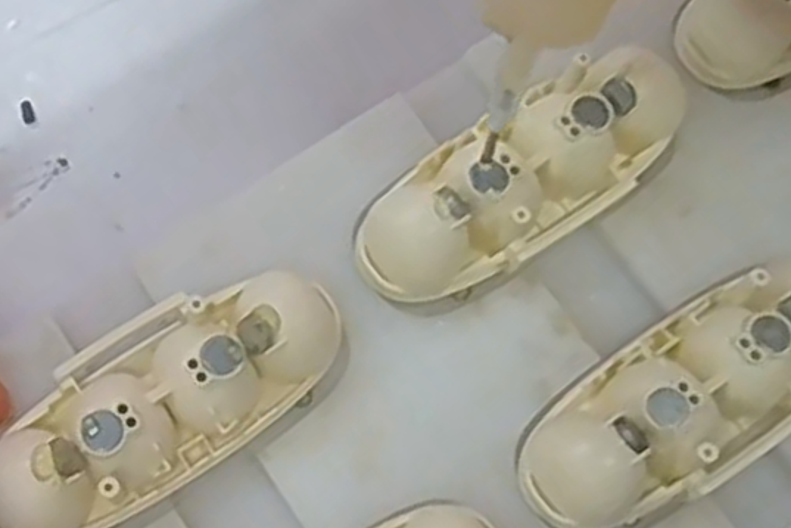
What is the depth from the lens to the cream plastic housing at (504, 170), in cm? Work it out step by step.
Edge pixels: (366, 281), (678, 78)
True size across the line of sight ≈ 6.3 cm
Size in the image = √((678 − 366)² + (281 − 78)²) = 372 px
Focal length ≈ 1060 px
Distance from the camera = focal length × true size ÷ size in the image = 1060 × 6.3 ÷ 372 = 18.0 cm
